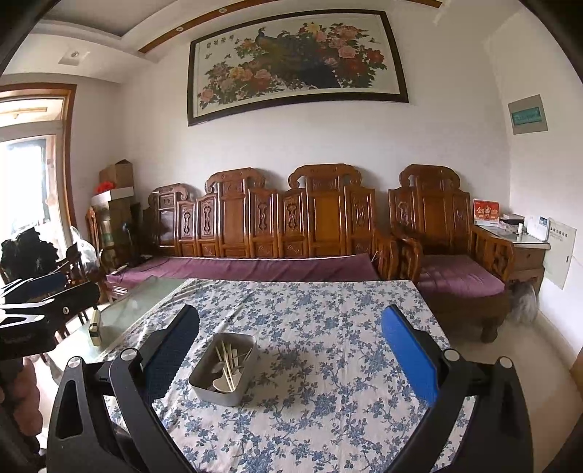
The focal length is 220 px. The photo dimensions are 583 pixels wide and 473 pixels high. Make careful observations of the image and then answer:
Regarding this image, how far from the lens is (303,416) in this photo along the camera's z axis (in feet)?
1.193

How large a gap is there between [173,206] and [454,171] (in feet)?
7.791

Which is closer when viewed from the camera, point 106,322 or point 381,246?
point 106,322

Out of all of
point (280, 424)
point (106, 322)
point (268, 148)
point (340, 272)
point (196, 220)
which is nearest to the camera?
point (280, 424)

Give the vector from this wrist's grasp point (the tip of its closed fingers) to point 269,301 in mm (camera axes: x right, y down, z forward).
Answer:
(-79, 175, 707)

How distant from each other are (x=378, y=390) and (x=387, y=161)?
1483 mm

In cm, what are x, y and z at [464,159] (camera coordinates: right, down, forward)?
(136.3, -67.8, 126.5)

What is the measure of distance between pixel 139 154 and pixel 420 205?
8.545 feet

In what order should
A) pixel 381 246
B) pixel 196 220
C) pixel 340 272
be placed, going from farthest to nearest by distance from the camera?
pixel 196 220 → pixel 340 272 → pixel 381 246

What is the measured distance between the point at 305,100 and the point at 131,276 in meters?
1.856

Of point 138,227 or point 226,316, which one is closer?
point 226,316

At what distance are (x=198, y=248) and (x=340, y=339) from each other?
1511 mm

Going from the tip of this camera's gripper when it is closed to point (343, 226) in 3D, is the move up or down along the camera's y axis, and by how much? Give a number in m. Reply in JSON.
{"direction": "up", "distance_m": 0.169}

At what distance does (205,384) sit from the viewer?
0.445 meters

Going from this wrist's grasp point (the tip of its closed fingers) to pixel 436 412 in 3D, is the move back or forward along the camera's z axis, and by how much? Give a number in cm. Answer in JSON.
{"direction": "back", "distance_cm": 8.7}

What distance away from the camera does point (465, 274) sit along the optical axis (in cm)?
99.0

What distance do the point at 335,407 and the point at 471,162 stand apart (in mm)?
1887

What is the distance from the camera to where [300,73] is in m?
1.337

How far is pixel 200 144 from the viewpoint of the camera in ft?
5.465

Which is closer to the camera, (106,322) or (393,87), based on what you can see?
(106,322)

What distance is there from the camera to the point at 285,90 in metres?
1.403

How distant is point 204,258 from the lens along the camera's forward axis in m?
1.724

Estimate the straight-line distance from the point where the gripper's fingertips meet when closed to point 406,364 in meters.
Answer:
0.072

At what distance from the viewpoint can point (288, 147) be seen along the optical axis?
5.094 ft

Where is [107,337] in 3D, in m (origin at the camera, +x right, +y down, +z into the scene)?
(-0.679, 0.342, 0.573)

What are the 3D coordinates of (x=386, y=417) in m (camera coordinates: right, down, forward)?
(0.196, 0.351, 0.327)

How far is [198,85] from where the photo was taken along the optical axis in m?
1.487
